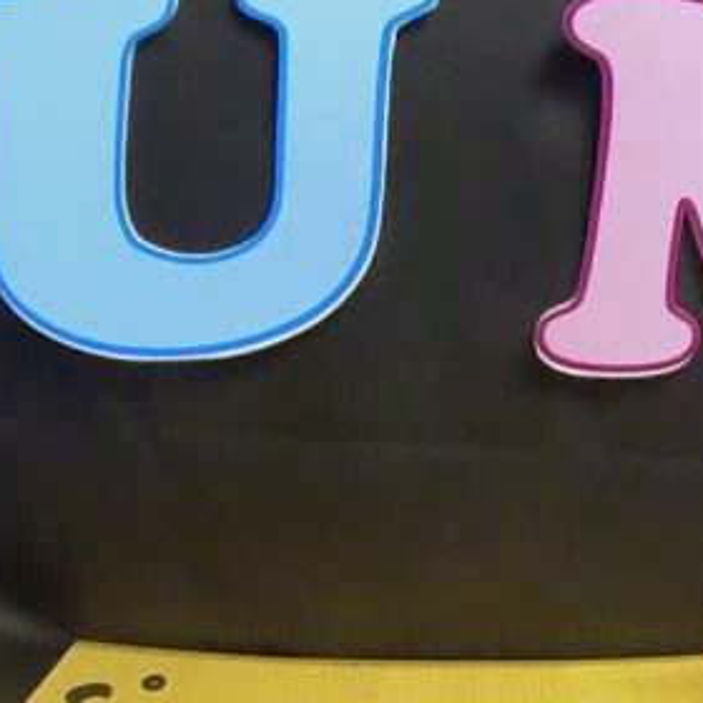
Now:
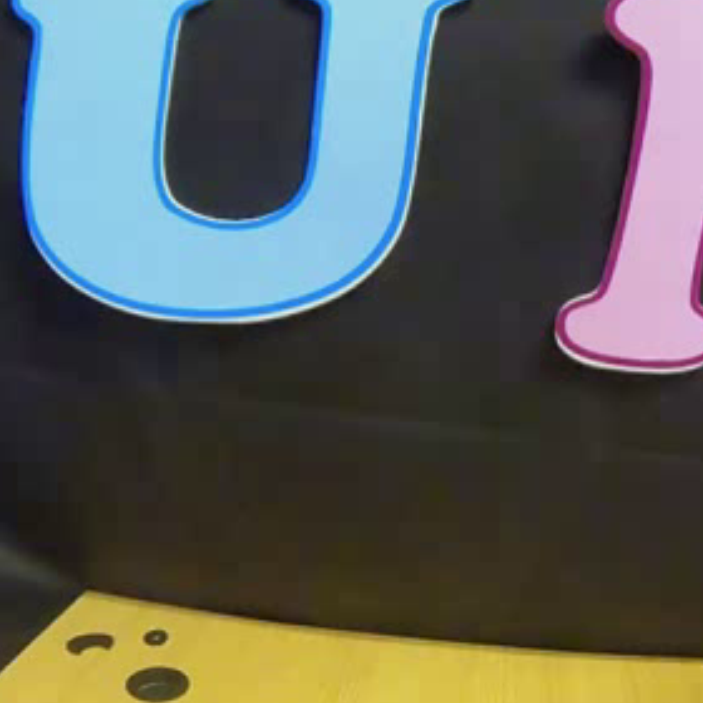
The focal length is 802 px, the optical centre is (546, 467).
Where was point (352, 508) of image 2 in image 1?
[345, 534]
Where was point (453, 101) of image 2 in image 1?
[416, 118]
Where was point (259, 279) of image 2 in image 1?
[232, 312]
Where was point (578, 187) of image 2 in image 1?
[548, 196]
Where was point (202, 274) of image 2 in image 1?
[173, 311]
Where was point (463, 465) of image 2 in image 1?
[452, 483]
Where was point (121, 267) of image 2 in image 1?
[91, 309]
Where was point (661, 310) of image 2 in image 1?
[638, 313]
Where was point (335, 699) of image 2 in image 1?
out of view
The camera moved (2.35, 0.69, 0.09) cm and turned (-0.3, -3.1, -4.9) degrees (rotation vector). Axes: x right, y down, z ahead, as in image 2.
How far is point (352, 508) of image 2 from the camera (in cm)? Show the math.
In image 1: (345, 534)
Lens distortion: too large to triangulate
Estimated depth ≈ 60.8 cm
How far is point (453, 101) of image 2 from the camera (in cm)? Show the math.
In image 1: (416, 118)
Lens distortion: too large to triangulate
Estimated depth ≈ 47.3 cm
